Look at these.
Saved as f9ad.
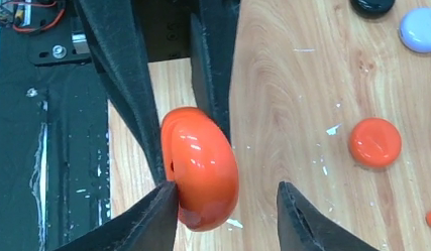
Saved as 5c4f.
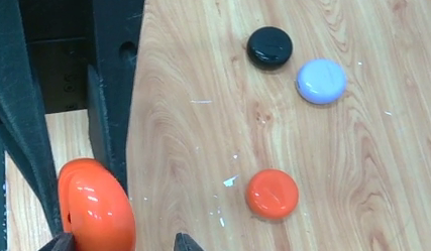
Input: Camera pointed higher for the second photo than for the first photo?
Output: yes
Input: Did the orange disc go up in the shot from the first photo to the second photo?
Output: no
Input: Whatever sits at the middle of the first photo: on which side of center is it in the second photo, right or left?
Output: left
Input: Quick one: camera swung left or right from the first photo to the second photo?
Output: right
